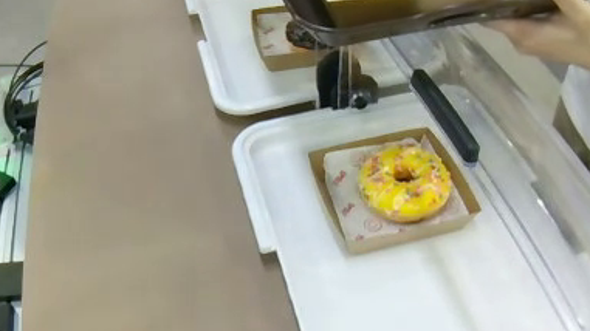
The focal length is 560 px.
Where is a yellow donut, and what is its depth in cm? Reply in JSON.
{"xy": [406, 184], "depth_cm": 55.1}
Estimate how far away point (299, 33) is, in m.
0.756
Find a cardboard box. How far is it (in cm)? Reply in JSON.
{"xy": [426, 229], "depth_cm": 53.0}
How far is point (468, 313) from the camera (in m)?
0.483
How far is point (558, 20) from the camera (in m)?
0.428
